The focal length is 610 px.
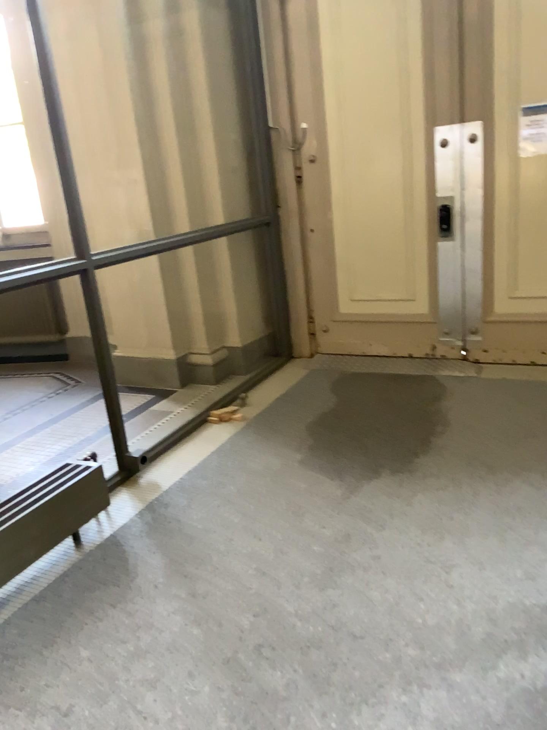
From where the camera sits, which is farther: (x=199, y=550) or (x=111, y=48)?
(x=111, y=48)

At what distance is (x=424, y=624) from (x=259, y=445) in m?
1.60

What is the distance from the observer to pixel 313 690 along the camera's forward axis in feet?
5.78

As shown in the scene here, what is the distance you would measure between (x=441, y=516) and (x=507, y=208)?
7.48ft

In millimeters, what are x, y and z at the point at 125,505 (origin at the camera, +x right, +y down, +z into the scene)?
(-725, 688, 2939)

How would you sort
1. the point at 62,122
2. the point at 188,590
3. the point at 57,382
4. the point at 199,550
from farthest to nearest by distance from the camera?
1. the point at 57,382
2. the point at 62,122
3. the point at 199,550
4. the point at 188,590

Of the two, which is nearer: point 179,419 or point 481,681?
point 481,681

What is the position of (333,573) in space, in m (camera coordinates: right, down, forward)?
(0.22, 0.79, 2.27)

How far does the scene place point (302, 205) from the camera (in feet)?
15.0

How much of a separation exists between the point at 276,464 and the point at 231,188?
7.54 feet

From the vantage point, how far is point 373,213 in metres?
4.33

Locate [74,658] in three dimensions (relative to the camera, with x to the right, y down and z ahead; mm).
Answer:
(-657, 968, 1982)

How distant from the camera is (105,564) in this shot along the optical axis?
2.46 meters

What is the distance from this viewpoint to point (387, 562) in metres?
2.30

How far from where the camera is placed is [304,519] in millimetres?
2646

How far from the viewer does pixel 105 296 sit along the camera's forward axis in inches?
182

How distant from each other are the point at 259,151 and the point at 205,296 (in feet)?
3.82

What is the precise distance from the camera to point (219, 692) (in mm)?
1787

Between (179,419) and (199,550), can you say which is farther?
(179,419)

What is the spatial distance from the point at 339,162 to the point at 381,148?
1.05ft

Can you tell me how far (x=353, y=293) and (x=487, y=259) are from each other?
3.29 ft

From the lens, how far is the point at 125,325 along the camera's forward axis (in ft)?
15.1

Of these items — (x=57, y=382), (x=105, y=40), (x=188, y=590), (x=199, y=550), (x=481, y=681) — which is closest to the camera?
(x=481, y=681)
